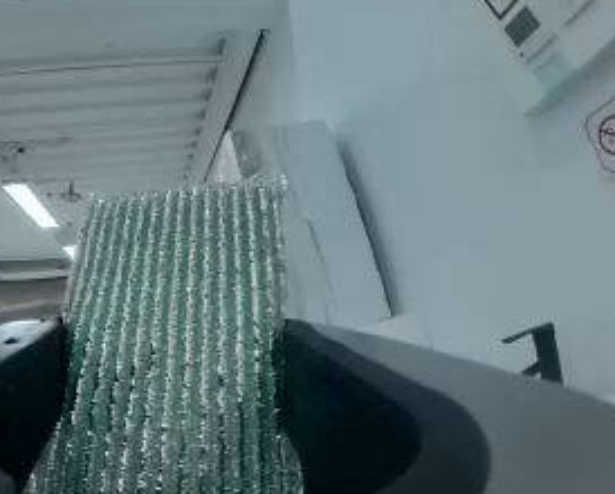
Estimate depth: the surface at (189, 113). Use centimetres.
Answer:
225.1 cm
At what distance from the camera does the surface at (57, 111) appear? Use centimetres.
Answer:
168.8 cm
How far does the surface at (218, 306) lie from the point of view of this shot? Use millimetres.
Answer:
99 mm
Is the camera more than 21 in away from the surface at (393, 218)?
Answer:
yes
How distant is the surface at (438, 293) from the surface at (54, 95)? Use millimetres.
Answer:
2225 mm
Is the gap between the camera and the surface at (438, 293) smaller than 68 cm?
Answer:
no
